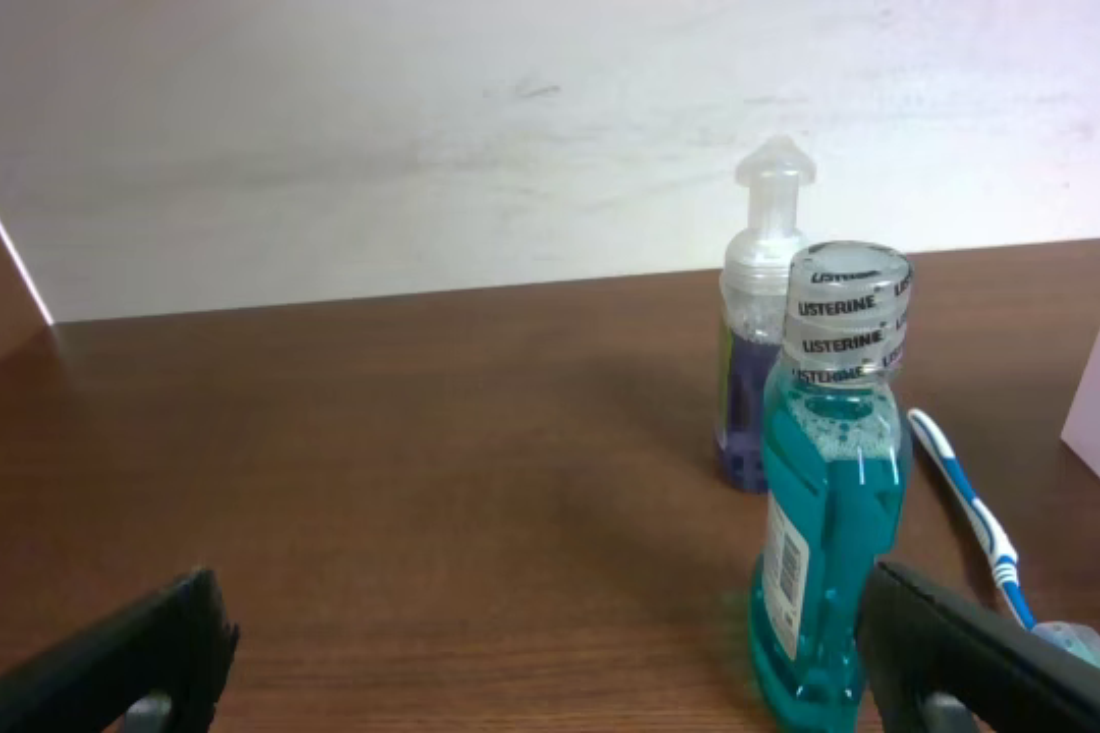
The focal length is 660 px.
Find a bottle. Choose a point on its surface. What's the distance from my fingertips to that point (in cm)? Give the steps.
Where the fingertips would meet: pixel (542, 601), depth ≈ 9.5 cm
Bottle: pixel (836, 436), depth ≈ 18.4 cm
Forward = object depth - fingertip depth = 18.4 - 9.5 = 8.9 cm
Right of the fingertips ≈ 8.1 cm
Down from the fingertips ≈ -1.4 cm
Distance = √(forward² + right² + down²) = √(8.9² + 8.1² + (-1.4)²) = 12.1 cm
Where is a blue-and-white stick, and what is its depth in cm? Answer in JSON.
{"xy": [1003, 558], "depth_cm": 28.7}
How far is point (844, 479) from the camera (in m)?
0.180
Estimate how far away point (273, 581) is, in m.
0.335
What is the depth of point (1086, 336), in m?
0.443
